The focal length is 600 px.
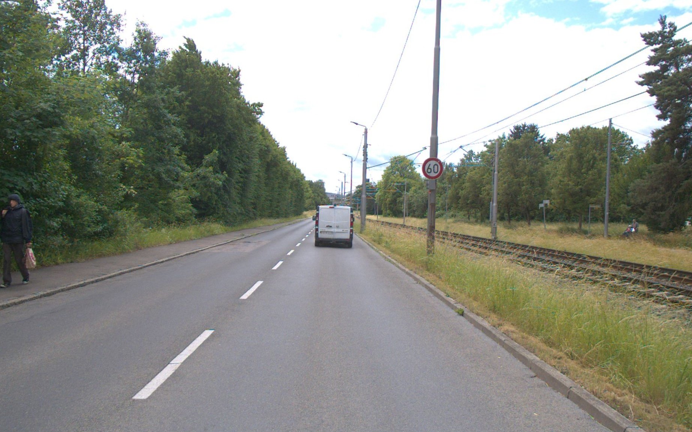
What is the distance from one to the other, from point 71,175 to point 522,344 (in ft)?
53.0

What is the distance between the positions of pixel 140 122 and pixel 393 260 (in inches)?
561

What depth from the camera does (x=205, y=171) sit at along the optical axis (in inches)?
1426

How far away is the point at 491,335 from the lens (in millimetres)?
7956

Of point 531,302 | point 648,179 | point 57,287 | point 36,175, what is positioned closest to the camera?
point 531,302

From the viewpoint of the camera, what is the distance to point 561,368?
237 inches

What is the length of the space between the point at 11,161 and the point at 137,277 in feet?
12.9

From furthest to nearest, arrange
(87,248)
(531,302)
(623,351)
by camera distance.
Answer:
1. (87,248)
2. (531,302)
3. (623,351)

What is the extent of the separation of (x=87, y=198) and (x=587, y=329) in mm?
14560

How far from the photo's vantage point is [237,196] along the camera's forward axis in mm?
52402

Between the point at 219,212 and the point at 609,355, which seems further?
the point at 219,212

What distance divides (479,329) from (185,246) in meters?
19.6

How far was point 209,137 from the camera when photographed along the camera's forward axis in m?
43.4

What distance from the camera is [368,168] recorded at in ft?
171

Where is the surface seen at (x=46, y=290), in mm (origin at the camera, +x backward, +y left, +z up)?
(-11582, 5732, -1361)

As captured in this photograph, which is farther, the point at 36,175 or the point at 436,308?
the point at 36,175

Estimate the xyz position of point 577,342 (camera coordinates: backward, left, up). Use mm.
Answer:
(-6870, -2636, -1366)

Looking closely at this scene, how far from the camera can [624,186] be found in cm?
4360

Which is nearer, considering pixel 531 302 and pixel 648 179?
pixel 531 302

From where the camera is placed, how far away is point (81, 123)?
1601 cm

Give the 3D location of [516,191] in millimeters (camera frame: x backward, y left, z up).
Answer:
(-69925, -19786, 2698)

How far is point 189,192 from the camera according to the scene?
122 ft

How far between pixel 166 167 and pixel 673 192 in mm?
31843
